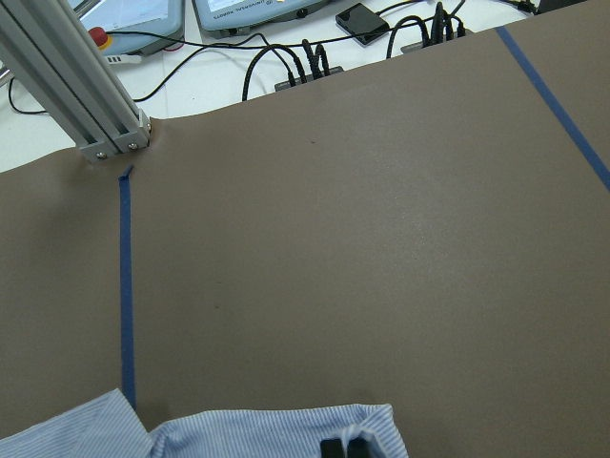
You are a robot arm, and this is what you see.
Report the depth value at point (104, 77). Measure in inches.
Somewhere near 14.5 in.
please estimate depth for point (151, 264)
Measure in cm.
Approximately 37.7 cm.
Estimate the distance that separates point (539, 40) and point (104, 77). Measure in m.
The distance is about 0.409 m.
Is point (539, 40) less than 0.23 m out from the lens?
No
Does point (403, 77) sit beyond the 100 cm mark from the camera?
No
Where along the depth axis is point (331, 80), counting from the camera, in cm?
Roughly 45.2 cm from the viewpoint.
